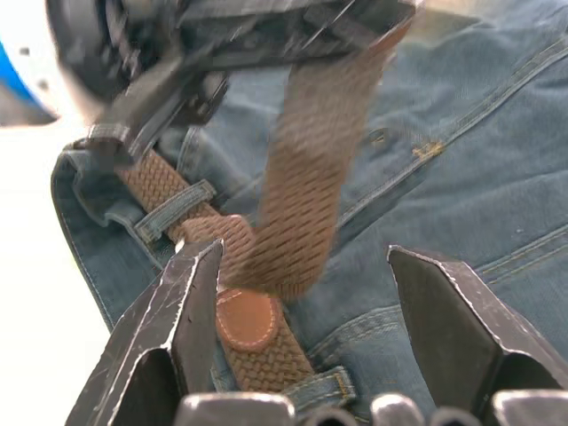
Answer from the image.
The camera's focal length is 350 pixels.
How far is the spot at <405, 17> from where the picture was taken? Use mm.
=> 109mm or so.
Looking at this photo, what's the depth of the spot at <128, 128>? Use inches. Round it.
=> Its depth is about 4in.
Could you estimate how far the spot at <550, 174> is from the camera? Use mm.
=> About 186mm.
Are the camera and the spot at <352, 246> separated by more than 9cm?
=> Yes
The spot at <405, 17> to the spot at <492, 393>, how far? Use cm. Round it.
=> My estimate is 11cm.
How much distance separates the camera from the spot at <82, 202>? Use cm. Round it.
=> The spot at <82, 202> sits about 22cm away.
